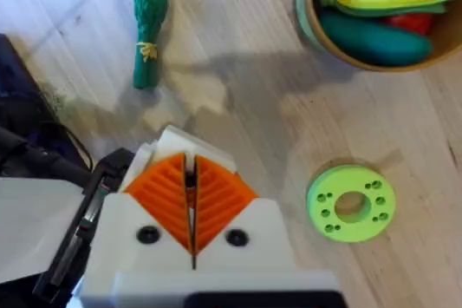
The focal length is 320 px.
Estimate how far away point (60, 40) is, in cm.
36.6
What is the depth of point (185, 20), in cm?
34.1
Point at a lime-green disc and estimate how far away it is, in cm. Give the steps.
Location: (354, 226)
Edges: (307, 203), (394, 203)
Apparent span = 394 - 307 = 87 px
True span: about 9.0 cm
Depth = focal length * true span / apparent span = 320 * 9.0 / 87 = 33.1 cm
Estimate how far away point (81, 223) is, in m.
0.19
